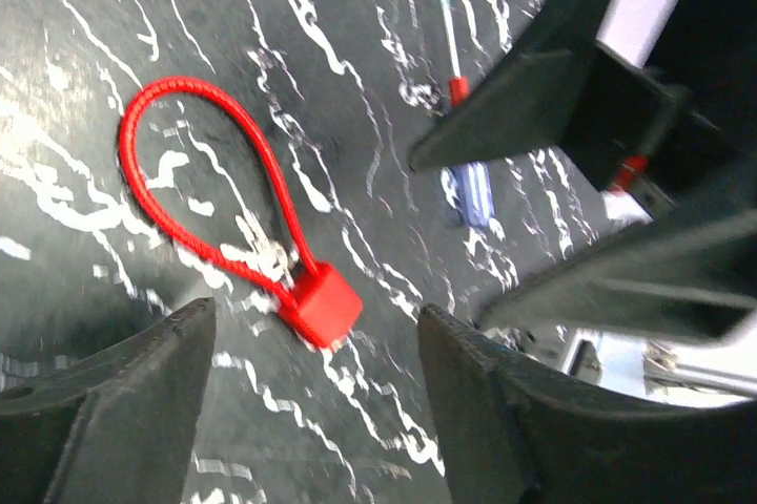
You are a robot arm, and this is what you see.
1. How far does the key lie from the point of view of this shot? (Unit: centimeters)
The depth is 21.6 centimeters.
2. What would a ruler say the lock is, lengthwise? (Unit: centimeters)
13.3 centimeters or so.
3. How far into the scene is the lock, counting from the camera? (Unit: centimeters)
21.6 centimeters, roughly.
